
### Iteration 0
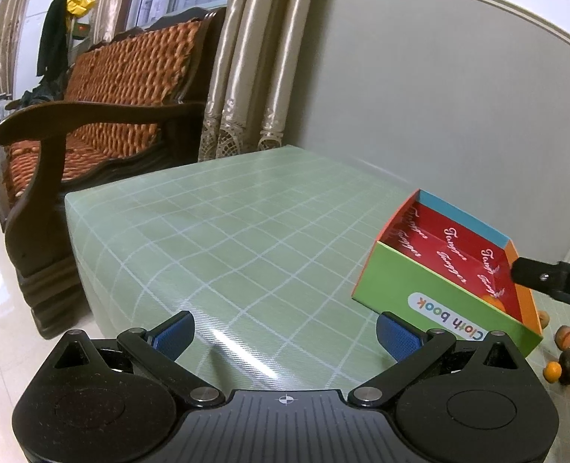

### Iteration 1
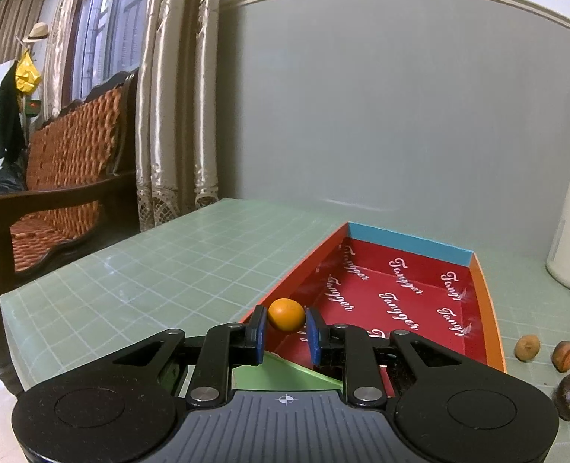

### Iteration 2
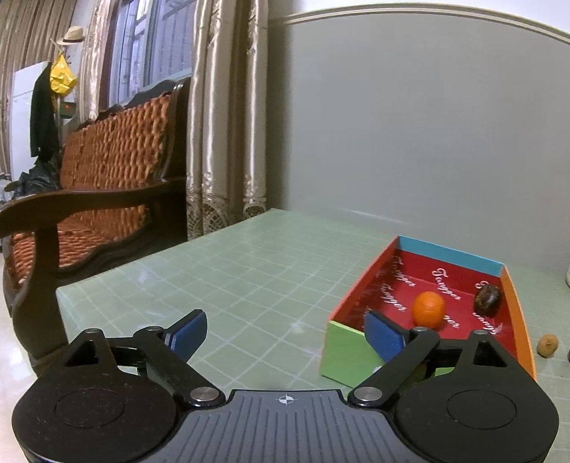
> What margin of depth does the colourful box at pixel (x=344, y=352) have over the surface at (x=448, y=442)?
Depth difference is 14.6 centimetres.
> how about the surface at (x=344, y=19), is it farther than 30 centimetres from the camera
yes
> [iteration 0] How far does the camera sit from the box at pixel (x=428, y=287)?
Its depth is about 17.9 centimetres.
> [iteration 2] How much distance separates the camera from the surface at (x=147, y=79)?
Around 118.1 centimetres.
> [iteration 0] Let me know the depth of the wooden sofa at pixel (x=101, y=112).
Estimated at 45.9 centimetres.
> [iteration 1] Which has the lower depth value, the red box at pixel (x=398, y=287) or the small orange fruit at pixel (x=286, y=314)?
Going with the small orange fruit.
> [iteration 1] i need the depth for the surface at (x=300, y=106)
Around 56.6 centimetres.
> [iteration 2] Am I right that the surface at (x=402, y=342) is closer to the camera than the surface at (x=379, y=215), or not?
yes
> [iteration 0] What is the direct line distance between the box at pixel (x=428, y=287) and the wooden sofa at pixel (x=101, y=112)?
It's about 64.3 centimetres.
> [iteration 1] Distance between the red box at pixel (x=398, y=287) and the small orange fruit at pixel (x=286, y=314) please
approx 21.8 centimetres
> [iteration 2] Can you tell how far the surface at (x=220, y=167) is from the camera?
Approximately 66.7 centimetres.
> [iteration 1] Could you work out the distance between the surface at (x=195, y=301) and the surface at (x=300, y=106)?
I'd say 47.3 centimetres.
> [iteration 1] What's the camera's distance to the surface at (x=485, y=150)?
It's 40.8 centimetres away.
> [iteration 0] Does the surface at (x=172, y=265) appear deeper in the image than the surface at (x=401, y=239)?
no
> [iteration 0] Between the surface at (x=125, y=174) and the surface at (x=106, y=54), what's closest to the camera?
Going with the surface at (x=125, y=174).
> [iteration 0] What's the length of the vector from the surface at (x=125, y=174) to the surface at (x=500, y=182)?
Best guess: 91.3 centimetres.
